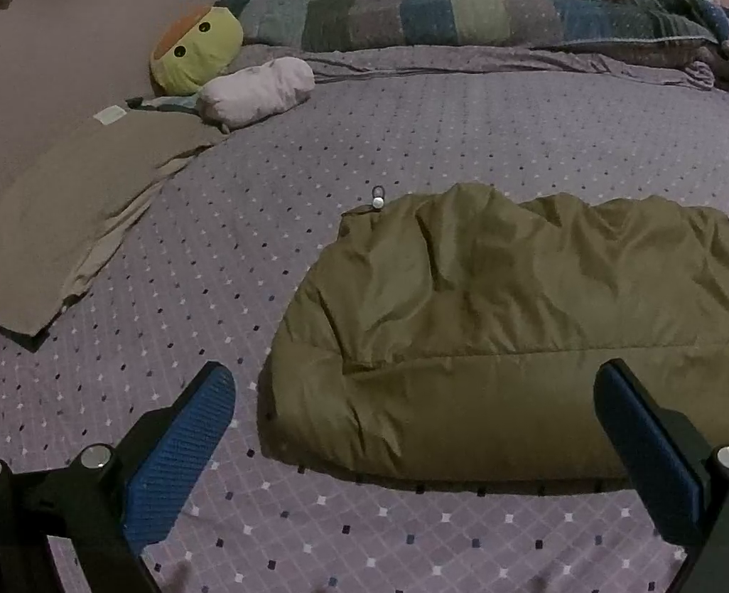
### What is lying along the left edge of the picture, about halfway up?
It is a piece of brownish-tan fabric, laid flat with a small pale tag on it.

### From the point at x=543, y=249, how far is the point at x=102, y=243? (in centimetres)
That's roughly 68.3 cm.

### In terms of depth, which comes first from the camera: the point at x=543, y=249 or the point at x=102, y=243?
The point at x=543, y=249, I think.

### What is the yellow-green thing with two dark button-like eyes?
A plush toy or cushion

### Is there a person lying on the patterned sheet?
No, nobody is in view.

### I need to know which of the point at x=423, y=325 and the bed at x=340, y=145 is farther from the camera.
I'd go with the bed at x=340, y=145.

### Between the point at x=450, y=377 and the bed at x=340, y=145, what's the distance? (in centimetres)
Close to 62.3 cm.

